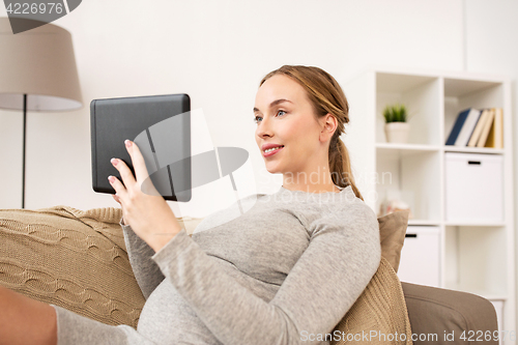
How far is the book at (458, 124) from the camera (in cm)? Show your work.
Endpoints: (465, 109), (449, 145)
Real size ≈ 21.8 cm
Apparent size = √((465 − 449)² + (145 − 109)²) = 39 px
Focal length ≈ 380 px
Distance from the camera = focal length × real size / apparent size = 380 × 21.8 / 39 = 212.4 cm
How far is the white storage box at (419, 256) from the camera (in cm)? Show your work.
Endpoints: (418, 225), (419, 284)
Real size ≈ 29.2 cm
Apparent size = √((419 − 418)² + (284 − 225)²) = 59 px
Distance from the camera = focal length × real size / apparent size = 380 × 29.2 / 59 = 188.1 cm
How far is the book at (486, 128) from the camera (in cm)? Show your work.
Endpoints: (494, 108), (479, 147)
Real size ≈ 22.0 cm
Apparent size = √((494 − 479)² + (147 − 108)²) = 42 px
Distance from the camera = focal length × real size / apparent size = 380 × 22.0 / 42 = 199.0 cm
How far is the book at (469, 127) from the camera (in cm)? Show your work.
Endpoints: (476, 109), (459, 146)
Real size ≈ 22.0 cm
Apparent size = √((476 − 459)² + (146 − 109)²) = 41 px
Distance from the camera = focal length × real size / apparent size = 380 × 22.0 / 41 = 203.9 cm
